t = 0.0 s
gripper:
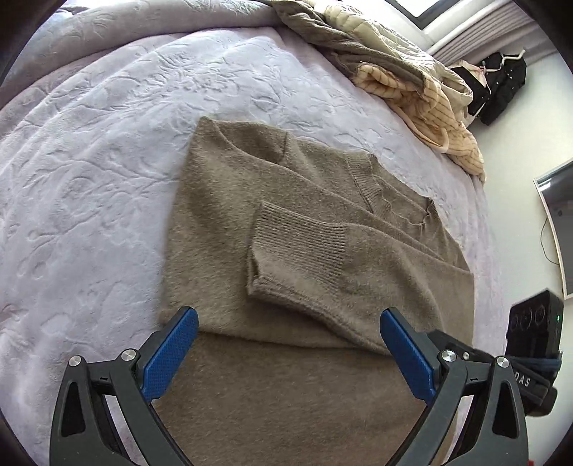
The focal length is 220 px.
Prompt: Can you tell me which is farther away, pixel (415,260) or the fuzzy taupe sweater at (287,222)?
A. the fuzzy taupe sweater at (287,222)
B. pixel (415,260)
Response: B. pixel (415,260)

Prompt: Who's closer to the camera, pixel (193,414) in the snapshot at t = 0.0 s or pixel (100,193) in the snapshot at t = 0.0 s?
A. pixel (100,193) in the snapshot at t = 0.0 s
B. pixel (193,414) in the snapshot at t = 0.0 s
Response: B. pixel (193,414) in the snapshot at t = 0.0 s

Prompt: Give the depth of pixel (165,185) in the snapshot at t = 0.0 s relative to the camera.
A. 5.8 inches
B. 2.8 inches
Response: A. 5.8 inches

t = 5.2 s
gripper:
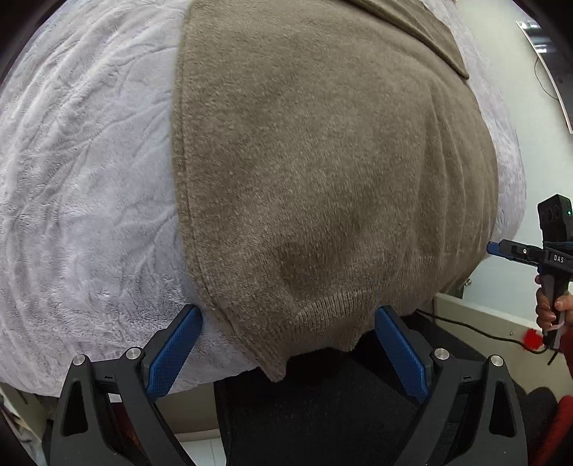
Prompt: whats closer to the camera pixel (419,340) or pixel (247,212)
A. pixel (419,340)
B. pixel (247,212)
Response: A. pixel (419,340)

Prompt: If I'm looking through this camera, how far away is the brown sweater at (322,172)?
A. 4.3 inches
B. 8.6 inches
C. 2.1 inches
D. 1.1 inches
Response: A. 4.3 inches

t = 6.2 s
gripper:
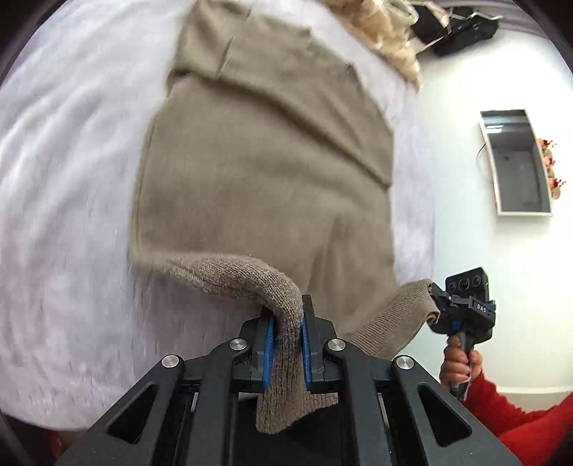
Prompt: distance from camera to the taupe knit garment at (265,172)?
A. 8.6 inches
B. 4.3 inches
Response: A. 8.6 inches

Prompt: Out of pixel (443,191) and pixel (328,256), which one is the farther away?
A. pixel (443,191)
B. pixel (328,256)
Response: A. pixel (443,191)

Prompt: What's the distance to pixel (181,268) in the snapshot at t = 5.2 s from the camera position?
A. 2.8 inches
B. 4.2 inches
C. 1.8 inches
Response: B. 4.2 inches

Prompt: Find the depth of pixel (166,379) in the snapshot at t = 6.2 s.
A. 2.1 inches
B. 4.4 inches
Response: A. 2.1 inches

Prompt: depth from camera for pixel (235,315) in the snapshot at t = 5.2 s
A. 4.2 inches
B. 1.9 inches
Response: A. 4.2 inches

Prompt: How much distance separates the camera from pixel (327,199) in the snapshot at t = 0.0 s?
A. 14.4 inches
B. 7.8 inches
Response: B. 7.8 inches

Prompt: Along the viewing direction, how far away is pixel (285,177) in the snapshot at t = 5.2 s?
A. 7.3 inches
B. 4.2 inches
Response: B. 4.2 inches

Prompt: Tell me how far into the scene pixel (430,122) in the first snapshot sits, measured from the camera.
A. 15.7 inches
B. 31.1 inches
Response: A. 15.7 inches

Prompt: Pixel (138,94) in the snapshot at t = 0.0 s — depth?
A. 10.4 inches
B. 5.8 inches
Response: B. 5.8 inches

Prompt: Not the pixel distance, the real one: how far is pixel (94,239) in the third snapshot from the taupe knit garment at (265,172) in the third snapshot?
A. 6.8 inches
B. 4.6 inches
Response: A. 6.8 inches

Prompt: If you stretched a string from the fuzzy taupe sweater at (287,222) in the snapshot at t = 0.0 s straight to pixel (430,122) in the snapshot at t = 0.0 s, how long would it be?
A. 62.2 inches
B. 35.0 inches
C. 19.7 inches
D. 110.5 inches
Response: C. 19.7 inches

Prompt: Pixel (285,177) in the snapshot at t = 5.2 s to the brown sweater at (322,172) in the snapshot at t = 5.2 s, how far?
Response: 0.8 inches.

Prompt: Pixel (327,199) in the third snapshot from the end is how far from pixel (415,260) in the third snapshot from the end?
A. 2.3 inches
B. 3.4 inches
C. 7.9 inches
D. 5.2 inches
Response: D. 5.2 inches

